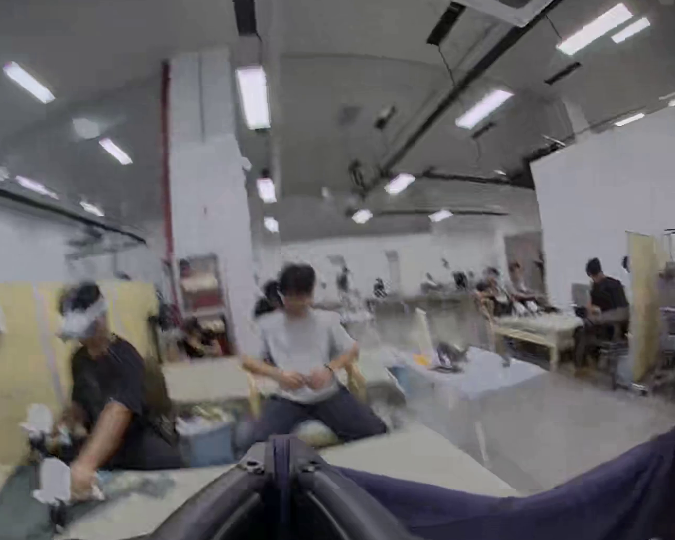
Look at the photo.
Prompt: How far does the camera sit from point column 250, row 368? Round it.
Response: The camera is separated from point column 250, row 368 by 5 feet.

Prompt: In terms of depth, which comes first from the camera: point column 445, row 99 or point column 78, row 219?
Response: In the depth comparison of point column 445, row 99 and point column 78, row 219, the closer one is point column 445, row 99.

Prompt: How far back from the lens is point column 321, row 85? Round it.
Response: Point column 321, row 85 sits 18 feet from the camera.

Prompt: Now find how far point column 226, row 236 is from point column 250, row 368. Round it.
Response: The direct distance between point column 250, row 368 and point column 226, row 236 works out to 10 feet.

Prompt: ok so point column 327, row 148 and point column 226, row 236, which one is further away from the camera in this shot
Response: From the camera's viewpoint, the farther of point column 327, row 148 and point column 226, row 236 is point column 327, row 148.

